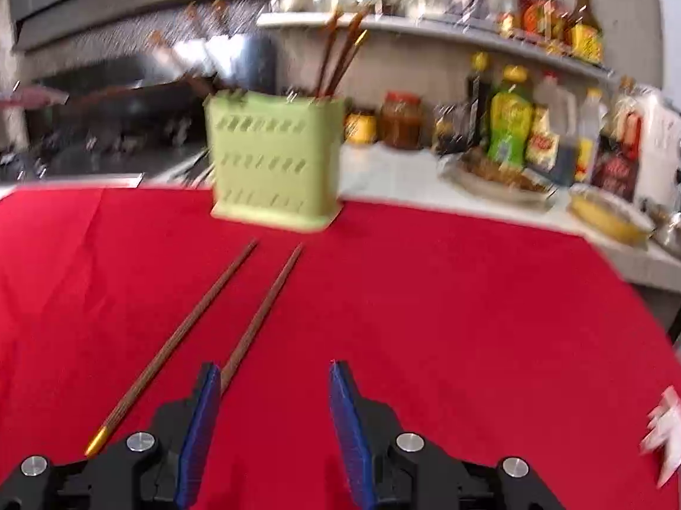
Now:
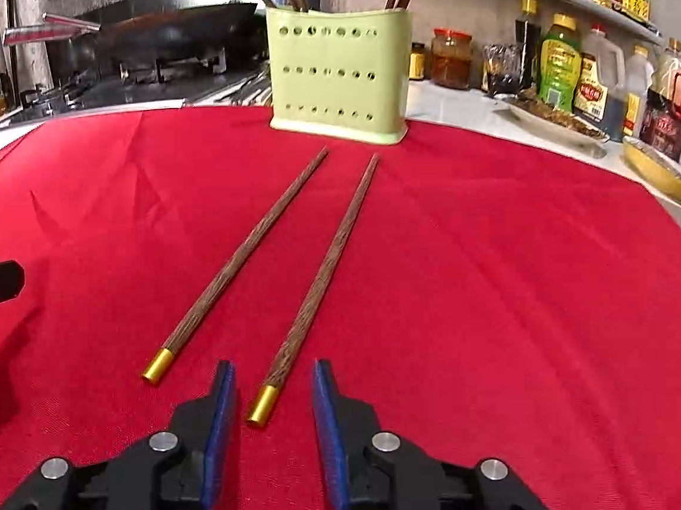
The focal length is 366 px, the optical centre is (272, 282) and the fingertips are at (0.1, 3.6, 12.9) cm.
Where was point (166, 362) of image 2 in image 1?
[105, 436]
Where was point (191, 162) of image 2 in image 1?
[140, 247]
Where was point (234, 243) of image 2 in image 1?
[164, 336]
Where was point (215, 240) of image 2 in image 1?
[150, 331]
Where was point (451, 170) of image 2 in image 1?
[375, 250]
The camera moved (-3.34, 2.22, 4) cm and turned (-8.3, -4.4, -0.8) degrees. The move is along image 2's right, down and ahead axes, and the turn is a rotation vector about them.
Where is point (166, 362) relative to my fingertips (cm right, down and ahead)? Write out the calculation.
In image 1: (105, 436)
Lens distortion: too large to triangulate
Estimated depth ≈ 14.0 cm
Right of the camera ≈ -4.3 cm
Down from the camera ≈ 3.2 cm
Offset = (right, down, depth) - fingertips = (-4.3, 3.2, 14.0) - (0.1, 3.6, 12.9) = (-4.4, -0.4, 1.1) cm
Would the fingertips close on that exact spot? maybe
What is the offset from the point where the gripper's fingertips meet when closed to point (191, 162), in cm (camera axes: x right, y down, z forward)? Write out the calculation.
In image 1: (140, 247)
Lens distortion: too large to triangulate
Estimated depth ≈ 30.4 cm
Right of the camera ≈ -7.1 cm
Down from the camera ≈ -10.6 cm
Offset = (right, down, depth) - fingertips = (-7.1, -10.6, 30.4) - (0.1, 3.6, 12.9) = (-7.2, -14.2, 17.5) cm
Would the fingertips close on that exact spot? no
